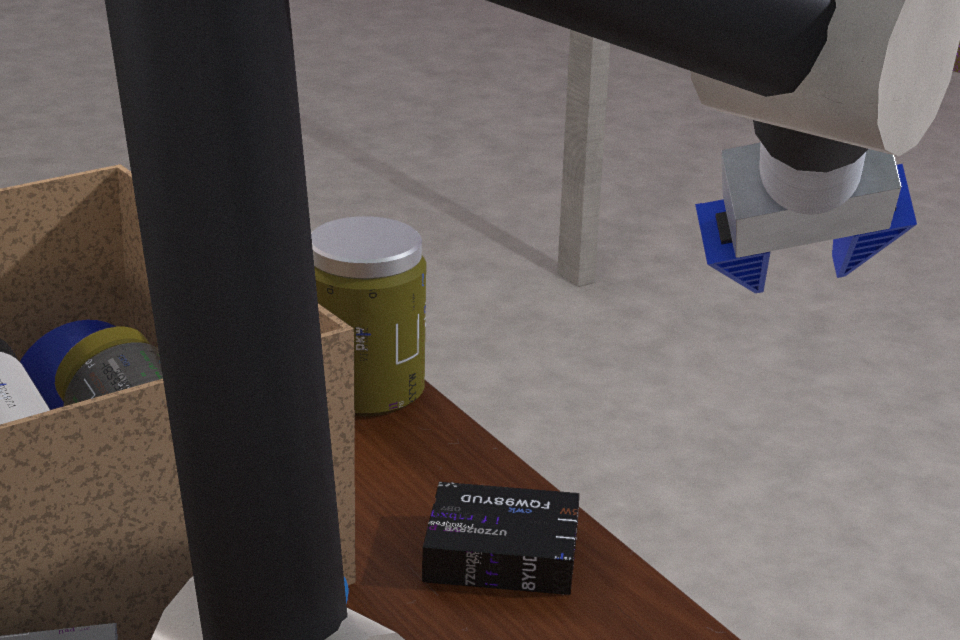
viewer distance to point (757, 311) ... 2.931 meters.
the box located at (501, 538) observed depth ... 0.998 meters.
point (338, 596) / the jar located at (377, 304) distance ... 0.548 meters.
